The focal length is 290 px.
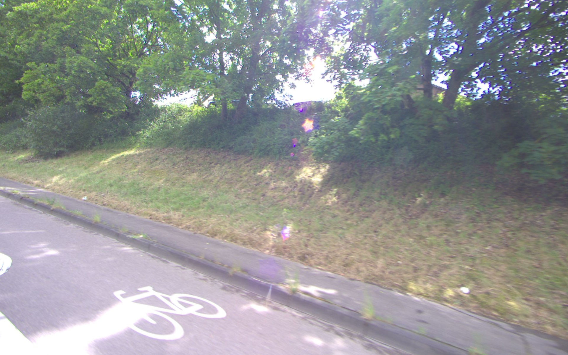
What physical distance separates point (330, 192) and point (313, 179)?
1.01m

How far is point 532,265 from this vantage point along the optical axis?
4675 millimetres

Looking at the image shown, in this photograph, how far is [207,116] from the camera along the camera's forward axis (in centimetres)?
1672

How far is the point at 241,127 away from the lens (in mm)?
13739

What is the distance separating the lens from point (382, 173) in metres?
8.99

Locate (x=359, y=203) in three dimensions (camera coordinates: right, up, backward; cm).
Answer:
(195, -45, -770)

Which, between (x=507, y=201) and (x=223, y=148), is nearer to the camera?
(x=507, y=201)

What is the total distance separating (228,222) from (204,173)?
14.4ft

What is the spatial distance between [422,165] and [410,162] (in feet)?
1.31

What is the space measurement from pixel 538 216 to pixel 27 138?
27.1 meters

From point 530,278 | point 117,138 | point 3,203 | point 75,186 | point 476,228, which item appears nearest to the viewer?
point 530,278

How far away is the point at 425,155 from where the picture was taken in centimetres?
907

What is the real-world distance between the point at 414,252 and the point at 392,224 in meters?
1.20

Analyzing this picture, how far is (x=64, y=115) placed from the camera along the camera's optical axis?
16437 mm

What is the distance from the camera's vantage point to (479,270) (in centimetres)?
470

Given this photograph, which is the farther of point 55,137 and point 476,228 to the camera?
point 55,137

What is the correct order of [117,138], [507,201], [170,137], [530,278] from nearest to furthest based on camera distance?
[530,278] < [507,201] < [170,137] < [117,138]

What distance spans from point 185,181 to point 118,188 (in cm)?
237

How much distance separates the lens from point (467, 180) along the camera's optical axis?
25.8ft

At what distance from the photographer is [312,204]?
7.96 meters

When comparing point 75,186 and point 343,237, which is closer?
point 343,237

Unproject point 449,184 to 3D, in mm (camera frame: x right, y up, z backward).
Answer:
(4421, 37, -7838)

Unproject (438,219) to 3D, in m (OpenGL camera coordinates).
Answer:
(3.43, -0.73, -6.51)
